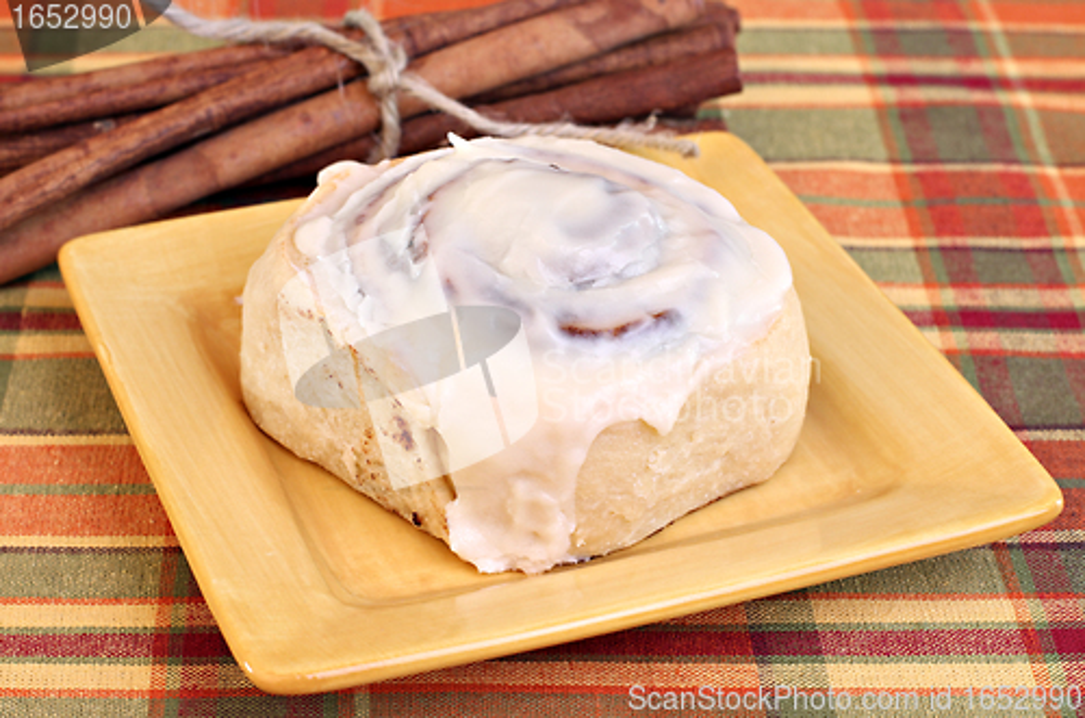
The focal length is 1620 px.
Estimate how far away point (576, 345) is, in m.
0.281
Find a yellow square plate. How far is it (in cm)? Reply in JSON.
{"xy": [435, 604], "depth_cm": 27.0}
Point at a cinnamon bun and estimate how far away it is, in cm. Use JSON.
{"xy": [528, 343], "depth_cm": 28.0}
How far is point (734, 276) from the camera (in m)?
0.297
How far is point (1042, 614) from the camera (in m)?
0.301
